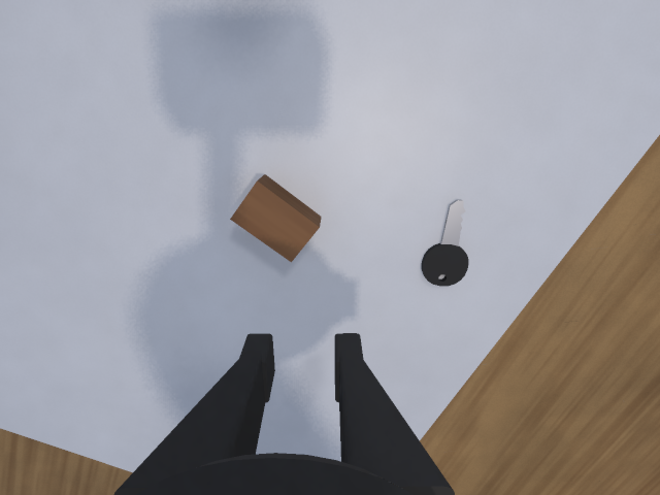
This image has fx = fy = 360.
Is the key at <448, 252> left or right of the robot hand?
Easy: right.
How far is the block at <276, 218> laterally from where the fingertips are?
Close to 1.3 centimetres left.
How much farther forward along the tool axis is the key at <448, 252> than the fingertips?
Approximately 4.8 centimetres.
Where does the point at <142, 289> sit, left or right, with respect to the gripper?
Left, judging by the image.
what in-plane offset gets the end effector aligned with the point at <636, 69> in the wrist cam view
14.1 centimetres right and 10.7 centimetres up should do it.
State the up/down offset of the block at <276, 218> from the gripper's pointing line in the gripper's own frame.
I'd say 4.6 centimetres up.
Which way is the point at <231, 46> from the hand, and how far along each of the hand's axes?
3.1 centimetres left, 11.6 centimetres up and 5.5 centimetres forward in the hand's frame.
What distance is the block at <276, 218> from the camera at?
The depth is 16.1 centimetres.
